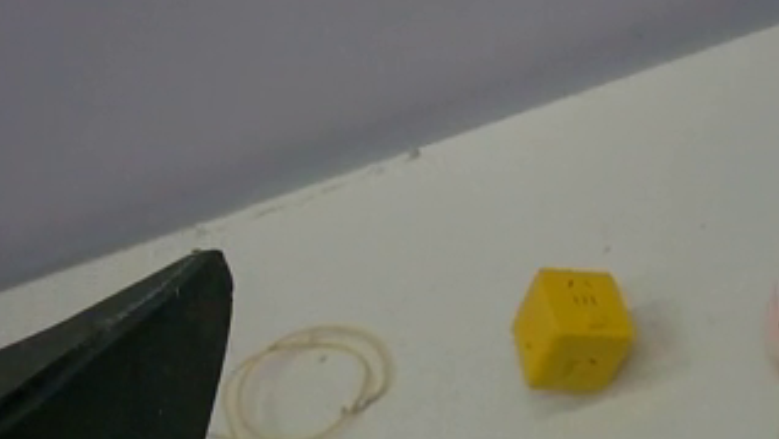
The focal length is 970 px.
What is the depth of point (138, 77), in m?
0.883
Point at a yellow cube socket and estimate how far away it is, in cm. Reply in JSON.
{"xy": [572, 327], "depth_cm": 62.8}
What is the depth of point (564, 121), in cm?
87.2
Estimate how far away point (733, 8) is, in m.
0.891
